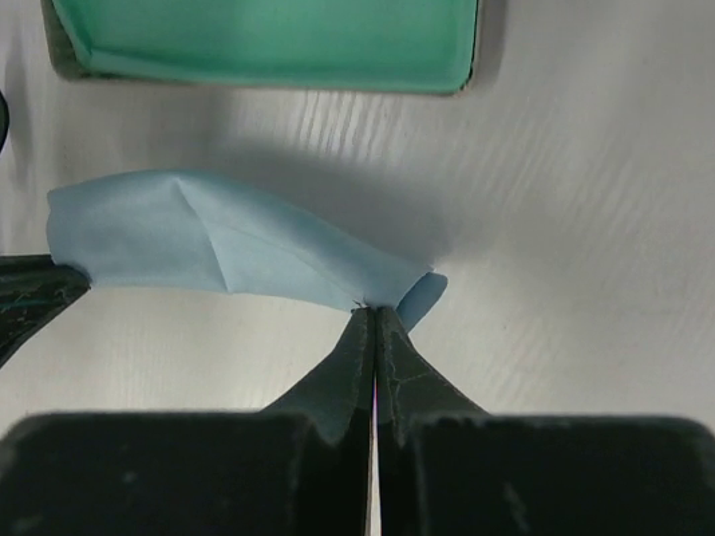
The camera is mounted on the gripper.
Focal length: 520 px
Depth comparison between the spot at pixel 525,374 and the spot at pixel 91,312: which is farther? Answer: spot at pixel 91,312
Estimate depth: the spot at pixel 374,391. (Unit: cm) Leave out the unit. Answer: 9.2
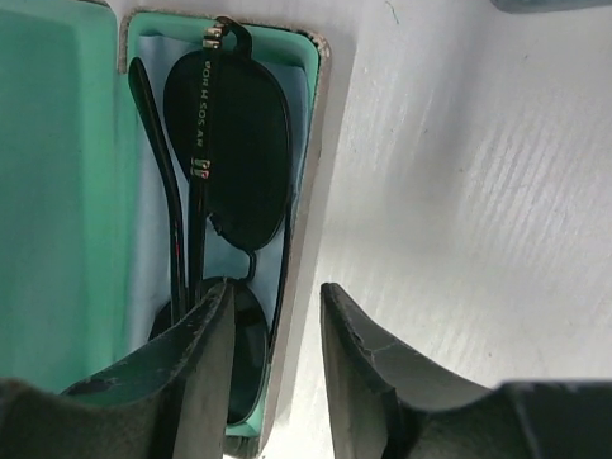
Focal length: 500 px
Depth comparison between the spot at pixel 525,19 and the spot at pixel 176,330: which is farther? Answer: spot at pixel 525,19
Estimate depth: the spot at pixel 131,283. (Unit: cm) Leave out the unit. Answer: 18.9
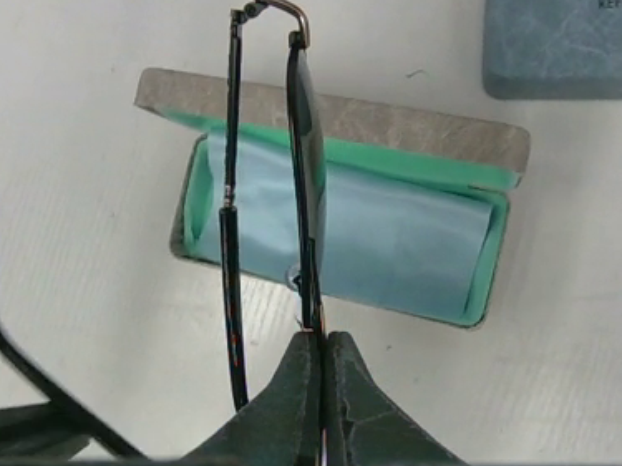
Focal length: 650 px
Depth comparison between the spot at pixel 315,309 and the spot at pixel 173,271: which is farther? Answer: spot at pixel 173,271
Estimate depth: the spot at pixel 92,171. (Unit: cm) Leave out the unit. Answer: 36.4
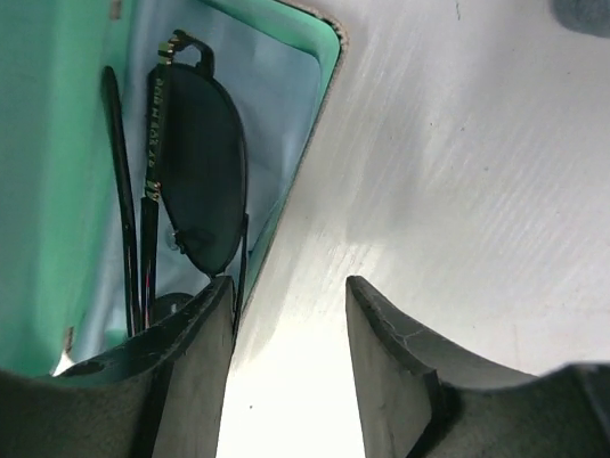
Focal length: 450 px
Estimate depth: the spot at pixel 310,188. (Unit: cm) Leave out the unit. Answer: 15.8
